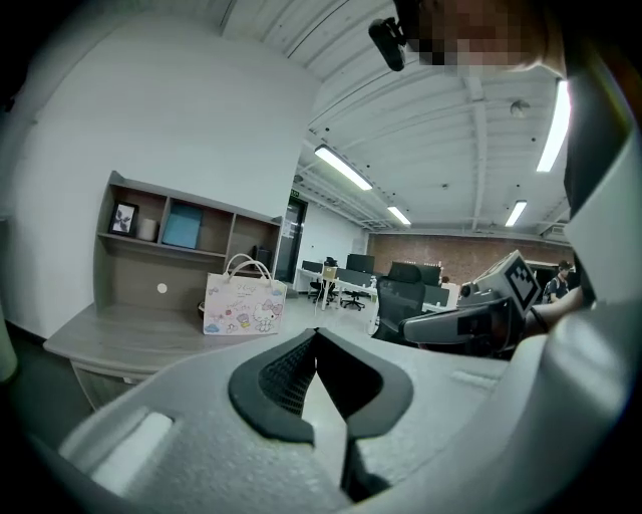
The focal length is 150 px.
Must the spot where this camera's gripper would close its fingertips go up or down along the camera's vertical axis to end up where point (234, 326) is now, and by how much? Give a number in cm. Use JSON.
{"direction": "down", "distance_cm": 26.0}

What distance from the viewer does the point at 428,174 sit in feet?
7.109

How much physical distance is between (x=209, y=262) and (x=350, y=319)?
9.655 feet

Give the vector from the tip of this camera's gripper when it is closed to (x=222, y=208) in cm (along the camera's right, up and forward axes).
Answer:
(-46.2, 27.5, 50.5)

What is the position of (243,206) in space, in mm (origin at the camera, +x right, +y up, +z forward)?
(-440, 285, 791)

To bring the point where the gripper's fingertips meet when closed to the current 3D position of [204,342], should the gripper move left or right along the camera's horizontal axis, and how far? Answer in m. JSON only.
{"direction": "left", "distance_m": 0.461}

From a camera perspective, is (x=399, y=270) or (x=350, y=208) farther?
(x=350, y=208)

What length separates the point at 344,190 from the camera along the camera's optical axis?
3459mm

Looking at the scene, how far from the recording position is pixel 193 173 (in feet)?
1.926

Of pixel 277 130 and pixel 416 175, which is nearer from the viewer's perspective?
pixel 277 130

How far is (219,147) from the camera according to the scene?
2.124 feet

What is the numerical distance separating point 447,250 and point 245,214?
531.4 centimetres

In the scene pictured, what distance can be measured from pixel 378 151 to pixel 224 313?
9.028 feet

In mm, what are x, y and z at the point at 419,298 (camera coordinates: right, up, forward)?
(929, -400, 1226)

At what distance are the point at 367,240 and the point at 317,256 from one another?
2.450 m

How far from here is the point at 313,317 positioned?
2.808 meters

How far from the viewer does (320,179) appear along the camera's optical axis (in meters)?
2.892

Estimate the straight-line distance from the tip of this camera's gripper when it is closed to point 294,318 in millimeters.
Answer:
2773

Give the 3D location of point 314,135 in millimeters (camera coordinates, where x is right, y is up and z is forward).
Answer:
(-79, 1804, 1899)

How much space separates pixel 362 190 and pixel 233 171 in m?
3.231

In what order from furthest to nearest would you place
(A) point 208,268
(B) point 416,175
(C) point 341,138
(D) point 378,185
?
(D) point 378,185
(B) point 416,175
(C) point 341,138
(A) point 208,268

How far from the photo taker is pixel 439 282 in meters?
1.777

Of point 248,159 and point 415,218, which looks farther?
point 415,218

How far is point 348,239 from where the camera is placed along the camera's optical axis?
5.287 m

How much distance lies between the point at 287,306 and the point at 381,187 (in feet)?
11.138

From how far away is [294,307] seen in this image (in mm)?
3176

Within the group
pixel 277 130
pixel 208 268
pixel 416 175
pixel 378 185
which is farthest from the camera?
pixel 378 185
